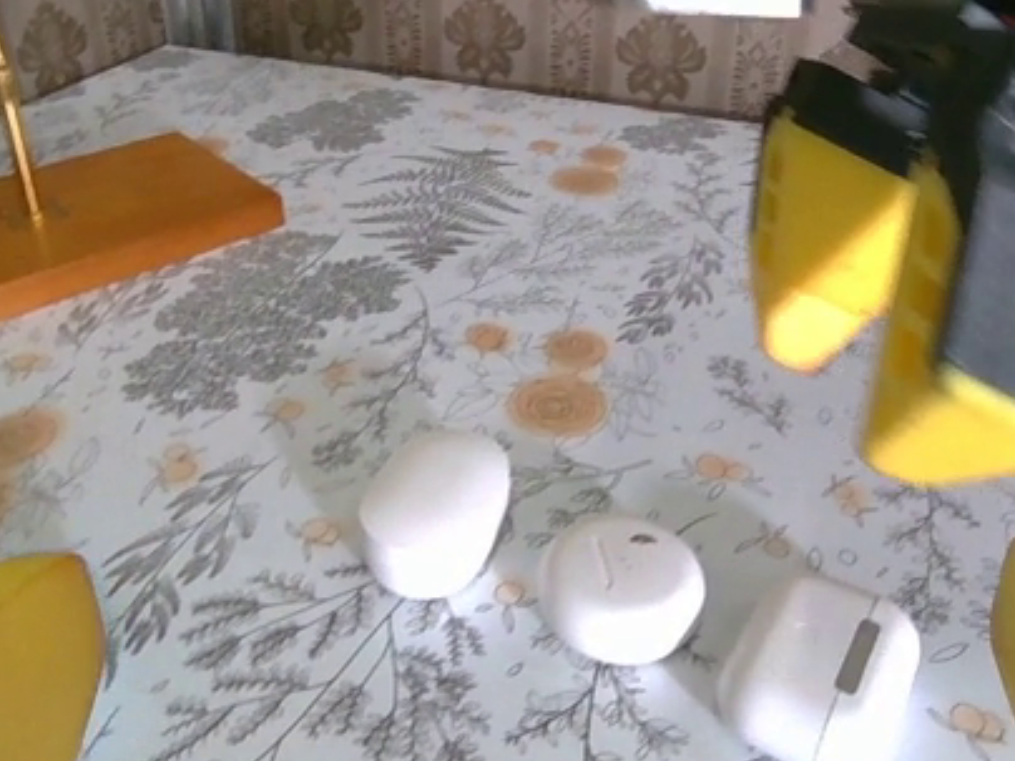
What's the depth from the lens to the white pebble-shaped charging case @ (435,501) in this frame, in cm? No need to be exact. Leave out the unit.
30
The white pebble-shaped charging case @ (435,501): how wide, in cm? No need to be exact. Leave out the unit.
4
